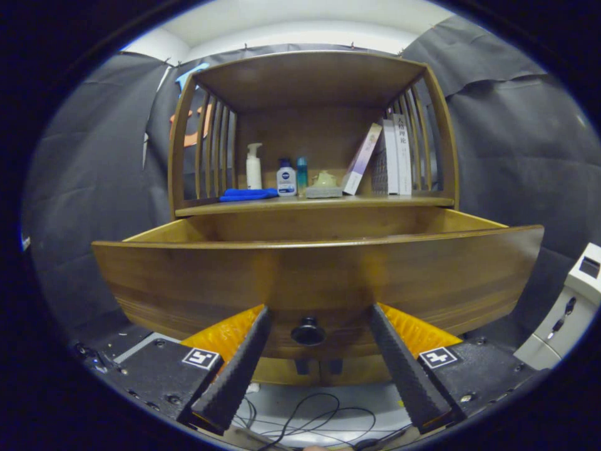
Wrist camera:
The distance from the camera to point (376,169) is 569 mm.
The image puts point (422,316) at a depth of 140 mm.
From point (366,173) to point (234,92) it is 525 mm.
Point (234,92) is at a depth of 433 mm.
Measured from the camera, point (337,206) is 314 mm away.
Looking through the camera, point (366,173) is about 628 mm away.
